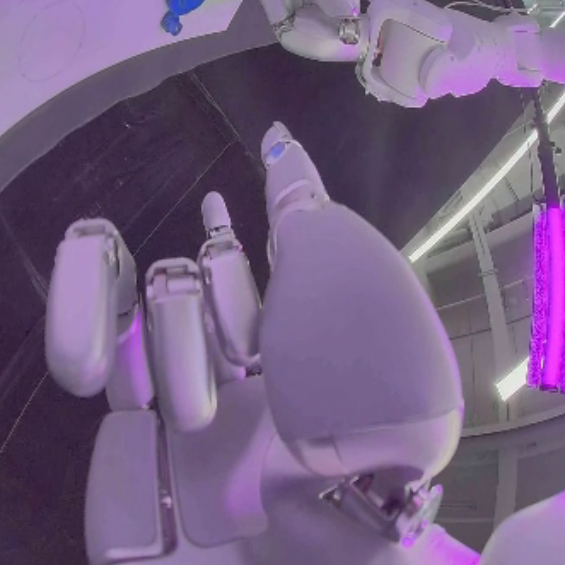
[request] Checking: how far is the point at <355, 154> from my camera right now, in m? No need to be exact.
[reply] Estimated at 1.01m.
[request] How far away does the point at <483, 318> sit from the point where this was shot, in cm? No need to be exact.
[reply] It's roughly 210cm from the lens.
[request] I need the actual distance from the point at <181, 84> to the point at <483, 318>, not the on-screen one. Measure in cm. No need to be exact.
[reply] Somewhere around 324cm.
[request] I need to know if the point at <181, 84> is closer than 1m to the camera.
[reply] yes
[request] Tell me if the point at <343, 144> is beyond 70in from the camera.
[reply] no
